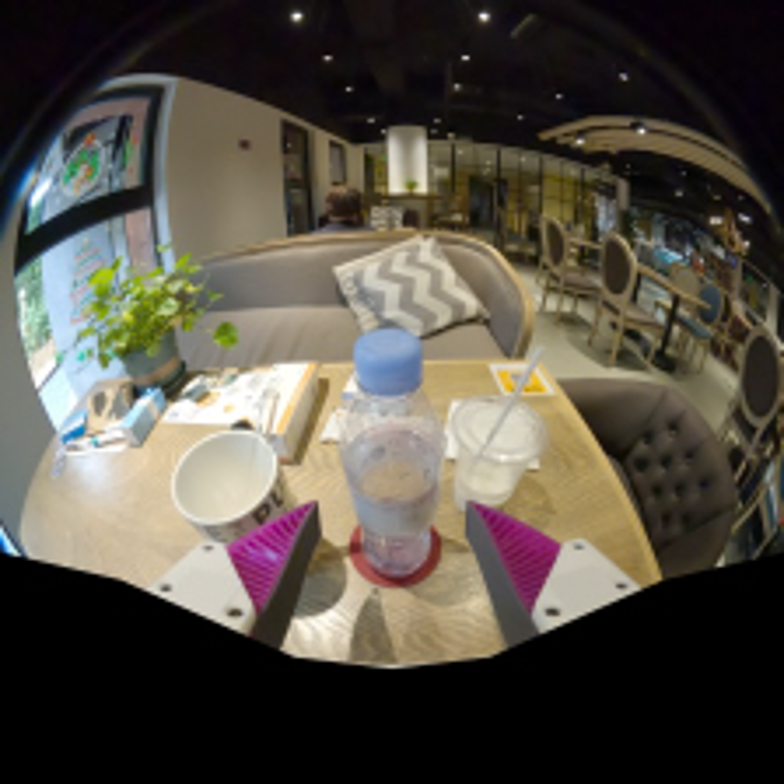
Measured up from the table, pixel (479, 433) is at 0.11 metres.
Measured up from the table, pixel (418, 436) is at 0.18 metres.
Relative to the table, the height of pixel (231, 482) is 0.09 metres.
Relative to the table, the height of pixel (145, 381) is 0.05 metres.
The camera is 0.29 metres above the table.
